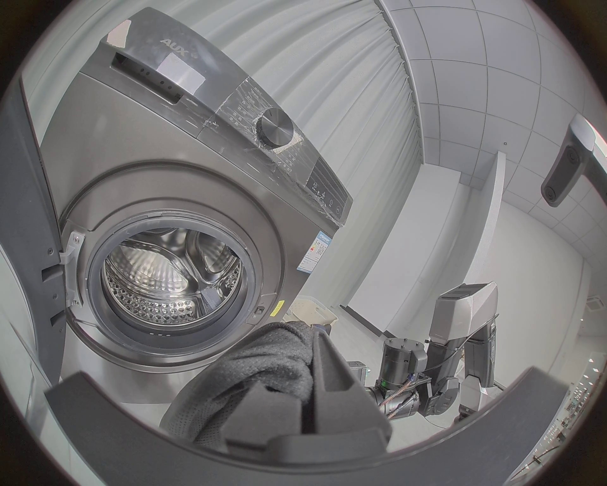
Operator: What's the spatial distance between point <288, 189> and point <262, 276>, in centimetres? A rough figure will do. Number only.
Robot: 20
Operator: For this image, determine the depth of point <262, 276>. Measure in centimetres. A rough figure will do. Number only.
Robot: 36
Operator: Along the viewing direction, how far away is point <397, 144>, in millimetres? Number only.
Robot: 1542
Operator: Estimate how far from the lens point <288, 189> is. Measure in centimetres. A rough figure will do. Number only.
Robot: 29
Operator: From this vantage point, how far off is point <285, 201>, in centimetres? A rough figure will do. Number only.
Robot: 30
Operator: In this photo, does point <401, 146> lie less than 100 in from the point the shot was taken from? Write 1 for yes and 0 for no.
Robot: 1
